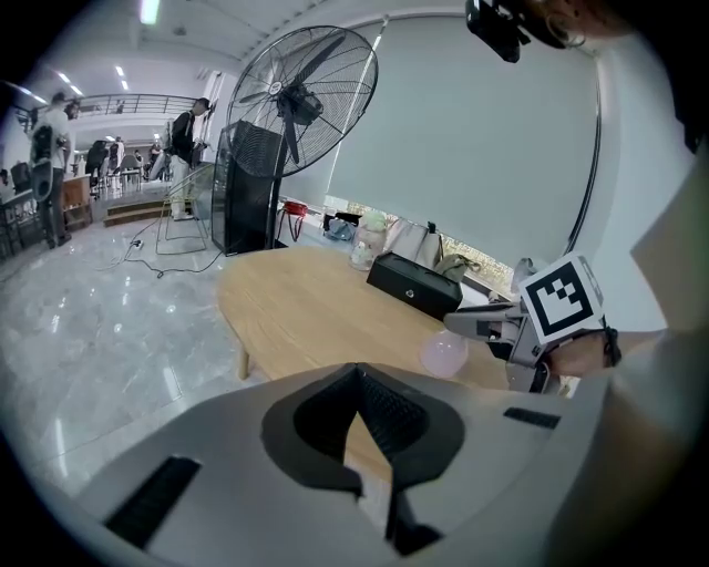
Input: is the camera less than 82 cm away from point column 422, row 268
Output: Yes
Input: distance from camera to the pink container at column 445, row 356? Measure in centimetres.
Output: 23.5
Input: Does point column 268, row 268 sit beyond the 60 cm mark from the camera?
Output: No
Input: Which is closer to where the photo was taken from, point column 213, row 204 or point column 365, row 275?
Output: point column 365, row 275
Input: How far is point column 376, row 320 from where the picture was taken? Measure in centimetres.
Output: 33.1
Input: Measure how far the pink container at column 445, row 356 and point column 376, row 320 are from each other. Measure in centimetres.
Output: 14.6
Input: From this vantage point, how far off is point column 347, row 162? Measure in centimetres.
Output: 113.0
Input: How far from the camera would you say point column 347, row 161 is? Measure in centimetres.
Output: 112.8
